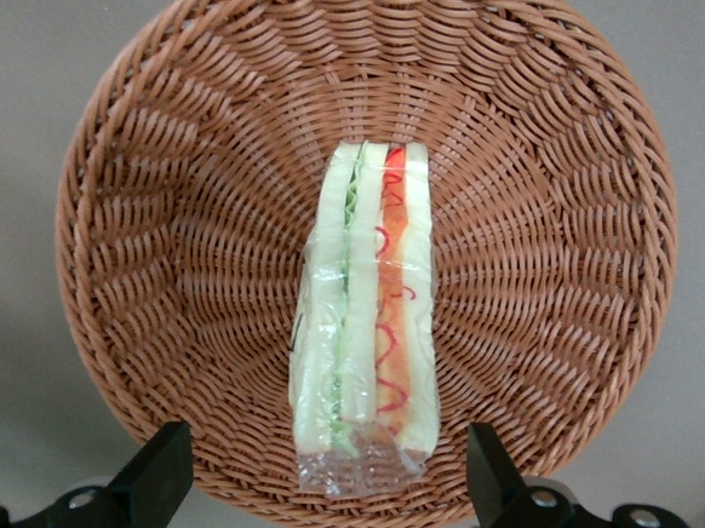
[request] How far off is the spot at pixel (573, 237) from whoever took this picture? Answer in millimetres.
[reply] It's 254 millimetres away.
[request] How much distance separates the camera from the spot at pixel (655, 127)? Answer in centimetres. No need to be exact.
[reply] 20 centimetres.
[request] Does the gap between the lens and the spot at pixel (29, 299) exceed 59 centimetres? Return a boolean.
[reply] false
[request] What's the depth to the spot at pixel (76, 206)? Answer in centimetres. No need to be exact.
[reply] Close to 22 centimetres.
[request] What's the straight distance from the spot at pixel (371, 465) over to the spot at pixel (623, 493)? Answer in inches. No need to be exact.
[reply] About 10 inches, straight-line.
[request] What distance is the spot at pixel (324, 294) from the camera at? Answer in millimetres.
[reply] Approximately 186 millimetres.
